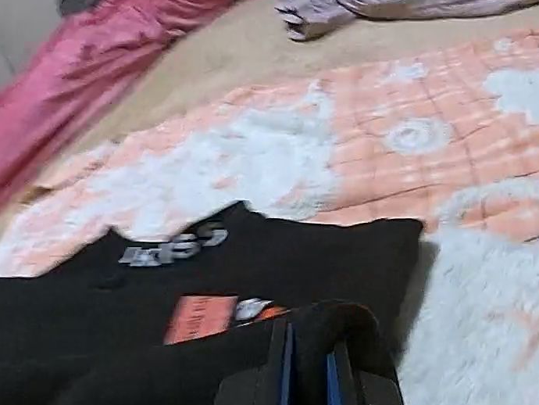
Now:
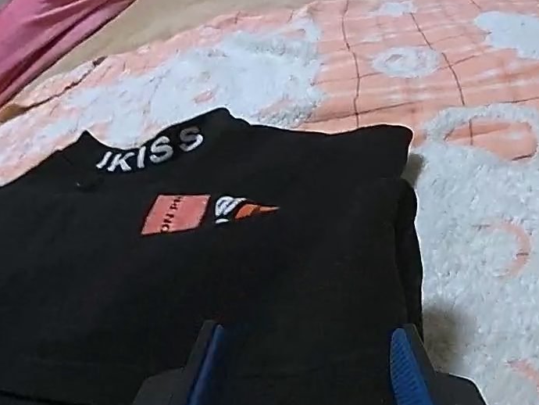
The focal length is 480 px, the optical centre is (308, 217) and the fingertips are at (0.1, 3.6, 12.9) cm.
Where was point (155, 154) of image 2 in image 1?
[179, 250]
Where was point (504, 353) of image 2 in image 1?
out of view
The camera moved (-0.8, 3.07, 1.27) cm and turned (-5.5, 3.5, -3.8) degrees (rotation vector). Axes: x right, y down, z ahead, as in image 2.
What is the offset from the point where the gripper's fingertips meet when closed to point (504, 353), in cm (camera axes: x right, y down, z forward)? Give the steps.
In image 1: out of view, so can't triangulate
Depth by eye ~ 17.7 cm
Right of the camera ~ 7.9 cm
Down from the camera ~ 5.5 cm
From the fingertips = (right, down, depth) - fingertips = (7.9, 5.5, 17.7) - (0.1, 3.6, 12.9) = (7.8, 1.9, 4.8) cm
Between the fingers? no
